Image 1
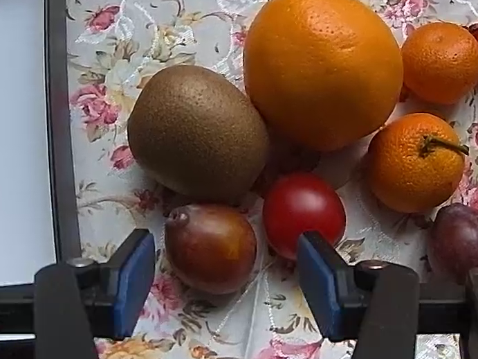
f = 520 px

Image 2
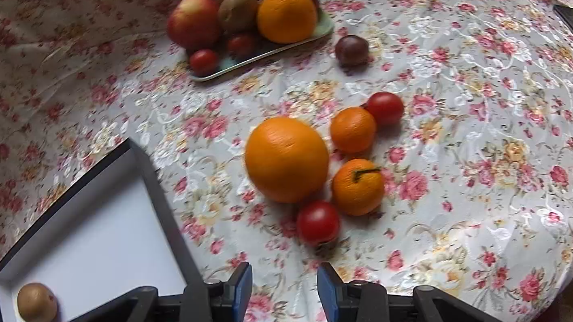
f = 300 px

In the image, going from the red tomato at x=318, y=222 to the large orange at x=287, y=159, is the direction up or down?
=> Up.
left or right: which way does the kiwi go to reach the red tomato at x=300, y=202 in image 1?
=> Right.
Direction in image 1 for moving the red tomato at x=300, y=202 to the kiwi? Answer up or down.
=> Up.
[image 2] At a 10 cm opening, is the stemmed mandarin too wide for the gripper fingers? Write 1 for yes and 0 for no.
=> 0
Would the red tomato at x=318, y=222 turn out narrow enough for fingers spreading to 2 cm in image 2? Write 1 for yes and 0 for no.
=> 0
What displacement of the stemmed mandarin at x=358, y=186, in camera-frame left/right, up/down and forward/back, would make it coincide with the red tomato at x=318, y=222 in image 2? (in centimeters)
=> Left by 2.9 cm, then down by 2.7 cm, then forward by 0.2 cm.
